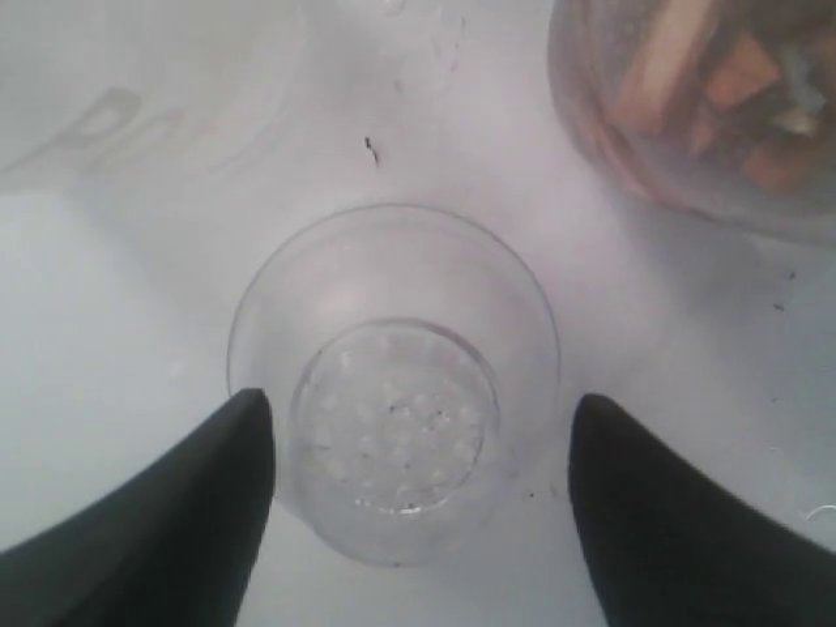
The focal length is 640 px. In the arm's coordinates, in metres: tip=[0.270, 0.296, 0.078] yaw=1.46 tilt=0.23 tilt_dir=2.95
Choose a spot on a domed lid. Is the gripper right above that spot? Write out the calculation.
Domed lid: at (392, 387)
Going straight down, the gripper lands at: (414, 372)
Error right in the image ≈ -0.006 m
Error up in the image ≈ -0.005 m
Image right, in the arm's axes = (cos(yaw), sin(yaw)) = (cos(1.46), sin(1.46)) = (0.111, 0.994)
Image up, in the arm's axes = (-sin(yaw), cos(yaw)) = (-0.994, 0.111)
Move = error right · image right + error up · image up = -0.006 · (0.111, 0.994) + (-0.005) · (-0.994, 0.111) = (0.004, -0.007) m
Target = tip + move = (0.270, 0.296) + (0.004, -0.007) = (0.274, 0.289) m
Length of the move = √(0.004² + (-0.007)²) = 0.008 m
Lined up (within 0.02 m)? 0.008 < 0.02, so yes
